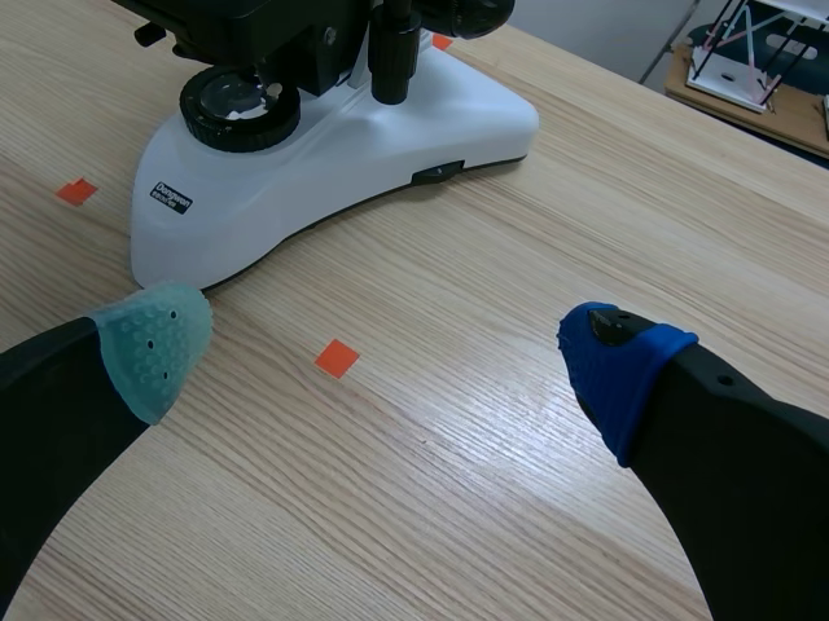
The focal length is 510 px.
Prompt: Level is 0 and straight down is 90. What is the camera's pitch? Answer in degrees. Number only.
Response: 60

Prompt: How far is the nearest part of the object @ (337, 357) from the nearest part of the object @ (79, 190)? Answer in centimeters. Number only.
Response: 20

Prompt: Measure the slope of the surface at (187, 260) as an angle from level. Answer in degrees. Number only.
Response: 68

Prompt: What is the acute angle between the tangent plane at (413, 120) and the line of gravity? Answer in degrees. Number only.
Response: 71

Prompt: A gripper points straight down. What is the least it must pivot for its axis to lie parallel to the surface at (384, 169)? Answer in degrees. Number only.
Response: 2

